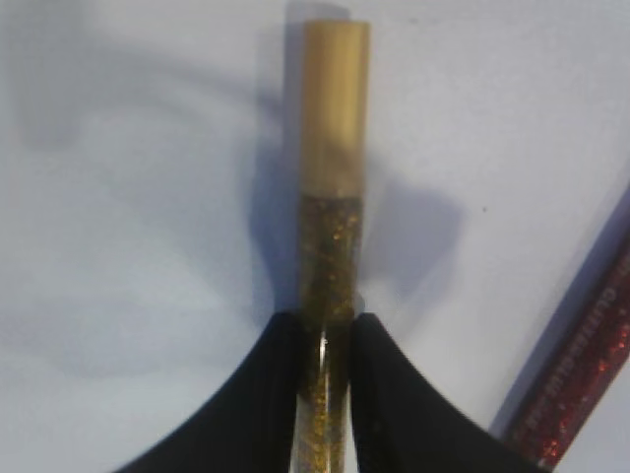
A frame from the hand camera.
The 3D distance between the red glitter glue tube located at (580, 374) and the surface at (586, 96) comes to 7.1 cm.
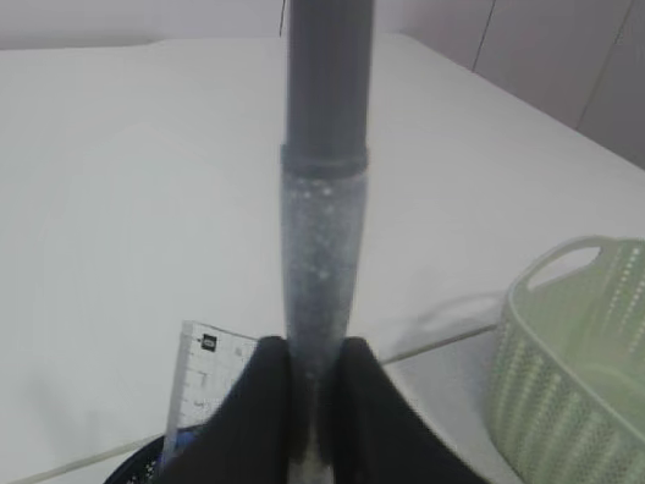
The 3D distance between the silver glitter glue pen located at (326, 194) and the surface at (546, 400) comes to 23.0 cm.
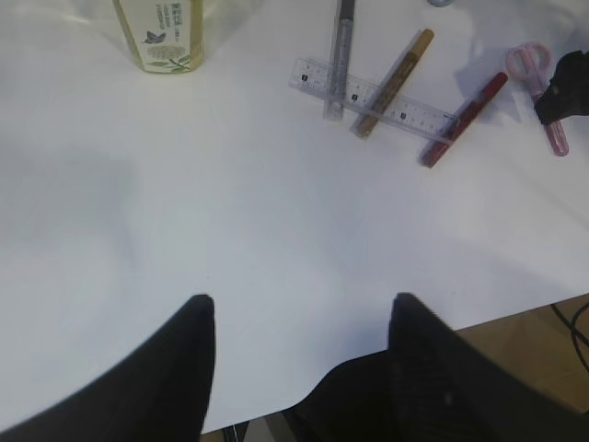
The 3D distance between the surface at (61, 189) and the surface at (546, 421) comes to 39.0 cm.
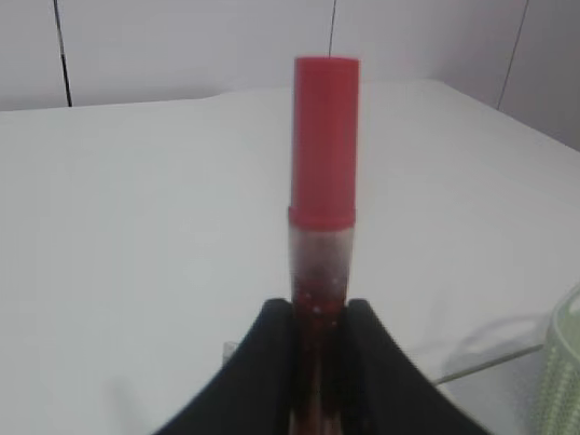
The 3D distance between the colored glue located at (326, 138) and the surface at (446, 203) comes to 49.9 cm.
